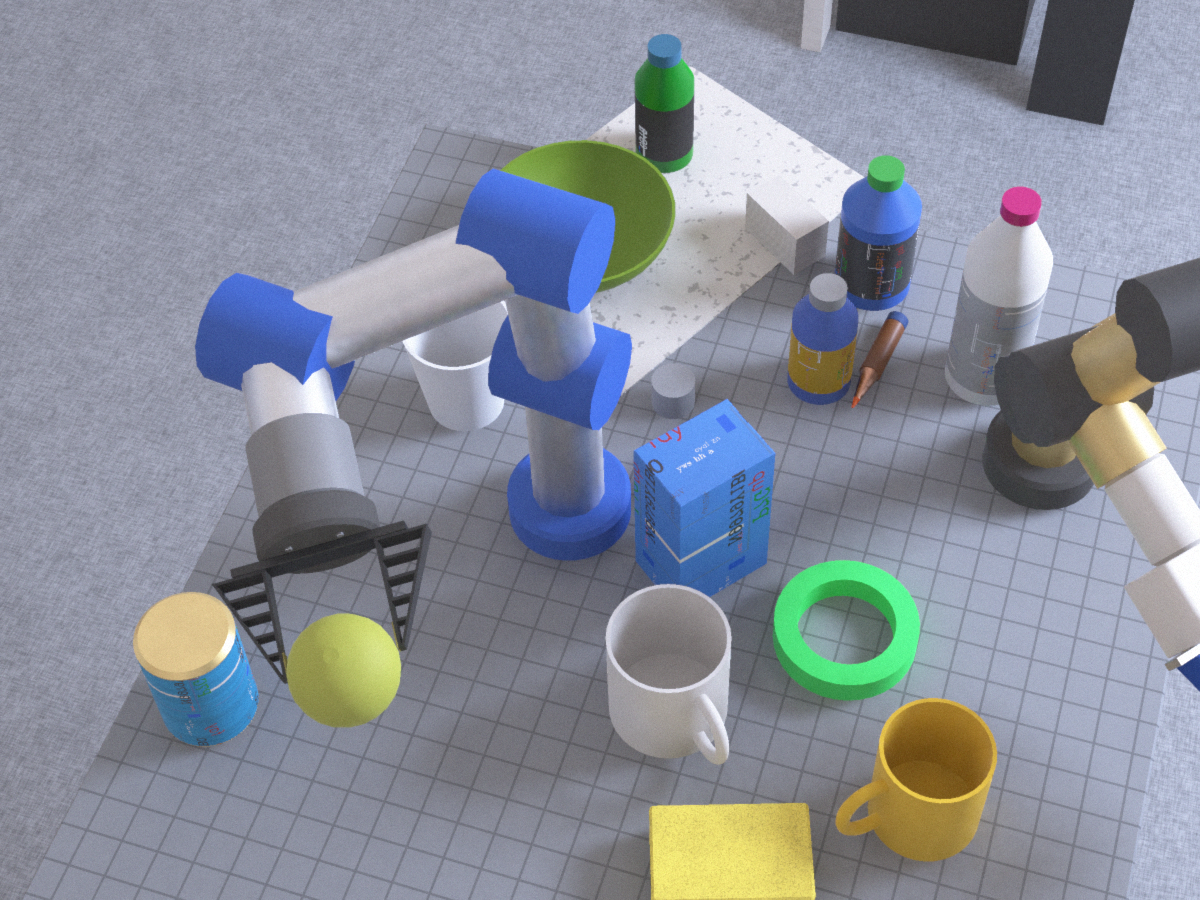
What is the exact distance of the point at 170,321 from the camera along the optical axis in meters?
2.91

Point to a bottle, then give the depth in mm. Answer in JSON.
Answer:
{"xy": [878, 236], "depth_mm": 1651}

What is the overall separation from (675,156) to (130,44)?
1.73 metres

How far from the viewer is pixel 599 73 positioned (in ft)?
10.48

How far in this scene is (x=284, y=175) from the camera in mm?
3078

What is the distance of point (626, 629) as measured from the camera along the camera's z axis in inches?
57.90

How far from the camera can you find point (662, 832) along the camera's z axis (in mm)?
1400

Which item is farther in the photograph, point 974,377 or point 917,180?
point 917,180

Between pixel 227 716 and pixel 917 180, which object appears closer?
pixel 227 716

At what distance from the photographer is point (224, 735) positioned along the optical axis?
1.48m

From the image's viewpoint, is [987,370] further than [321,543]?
Yes

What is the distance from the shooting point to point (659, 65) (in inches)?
68.43

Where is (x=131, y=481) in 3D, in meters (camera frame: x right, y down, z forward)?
(-0.651, 0.044, 2.740)

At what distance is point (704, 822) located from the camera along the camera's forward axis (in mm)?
1403

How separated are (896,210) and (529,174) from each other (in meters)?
0.34

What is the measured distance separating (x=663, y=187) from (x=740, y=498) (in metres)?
0.39

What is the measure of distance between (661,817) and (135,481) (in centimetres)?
151.7

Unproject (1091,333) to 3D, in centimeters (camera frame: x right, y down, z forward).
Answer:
(33.8, -8.0, 135.5)
